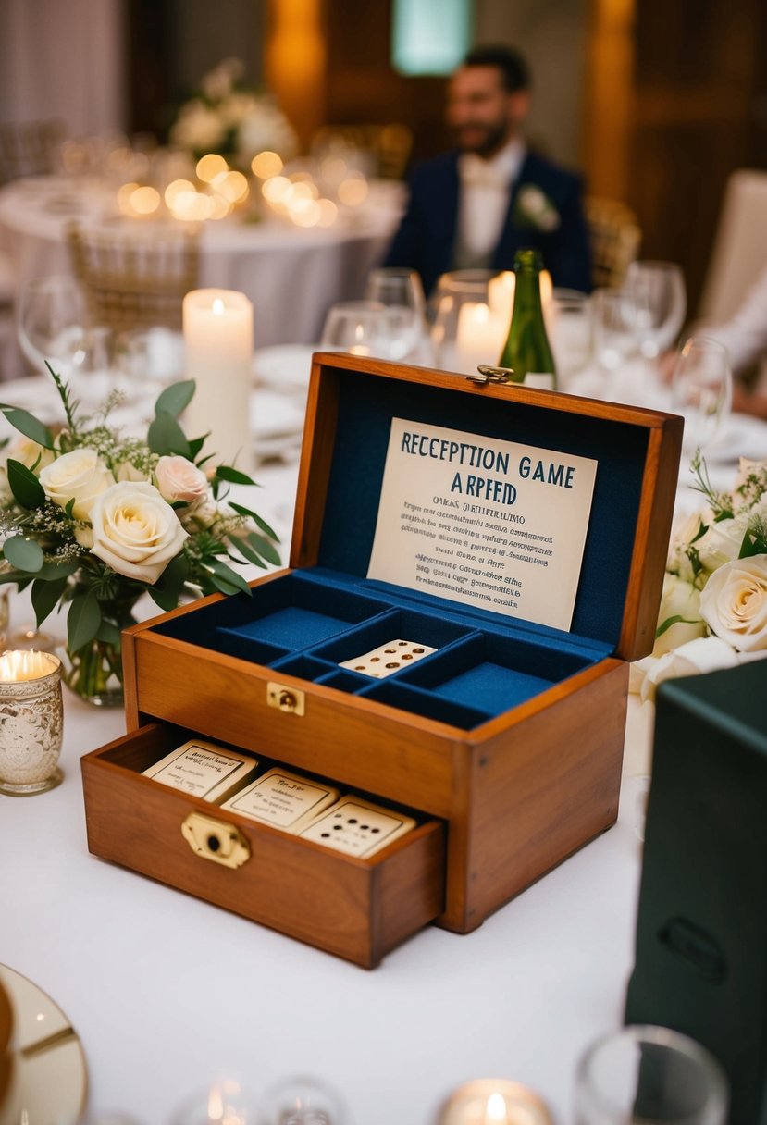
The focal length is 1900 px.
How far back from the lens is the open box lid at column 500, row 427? I'd say 140.6 centimetres.
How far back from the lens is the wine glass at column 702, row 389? I'd say 185.7 centimetres.
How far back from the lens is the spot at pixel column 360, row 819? I'd say 125.8 centimetres.
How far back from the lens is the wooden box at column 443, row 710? I'd say 128.3 centimetres.
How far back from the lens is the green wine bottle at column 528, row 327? I'd say 188.9 centimetres.
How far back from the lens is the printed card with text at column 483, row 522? I'd say 140.9 centimetres.
